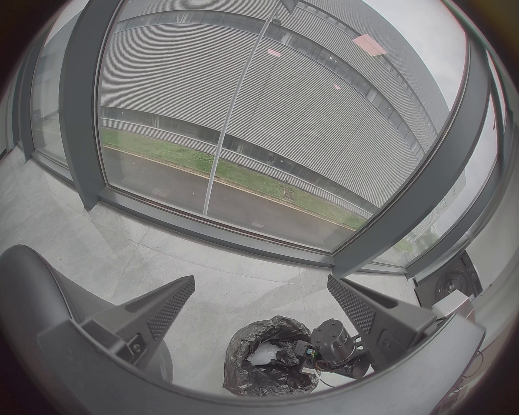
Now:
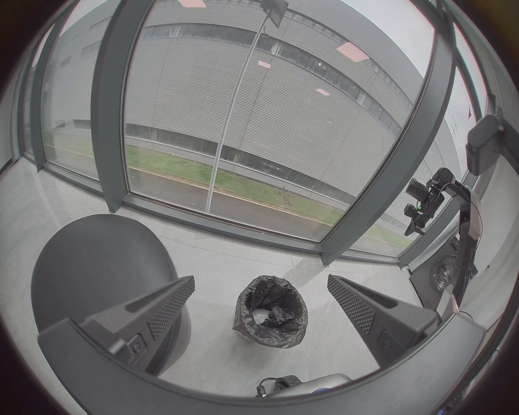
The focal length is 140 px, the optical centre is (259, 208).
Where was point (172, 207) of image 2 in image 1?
[156, 206]
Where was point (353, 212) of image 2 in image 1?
[377, 223]
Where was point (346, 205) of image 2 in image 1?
[371, 214]
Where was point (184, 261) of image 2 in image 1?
[165, 278]
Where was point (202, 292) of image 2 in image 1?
[188, 322]
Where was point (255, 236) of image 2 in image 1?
[257, 246]
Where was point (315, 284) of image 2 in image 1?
[326, 305]
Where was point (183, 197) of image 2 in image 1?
[167, 193]
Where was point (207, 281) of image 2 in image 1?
[194, 307]
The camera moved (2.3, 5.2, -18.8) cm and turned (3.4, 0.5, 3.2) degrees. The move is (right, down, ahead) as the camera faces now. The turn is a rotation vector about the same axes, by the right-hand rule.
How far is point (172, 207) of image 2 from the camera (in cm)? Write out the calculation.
Same point in image 1: (156, 206)
Lens distortion: too large to triangulate
Estimated depth: about 75.2 cm
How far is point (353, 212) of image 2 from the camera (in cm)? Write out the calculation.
Same point in image 1: (377, 223)
Lens distortion: too large to triangulate
Estimated depth: about 77.6 cm
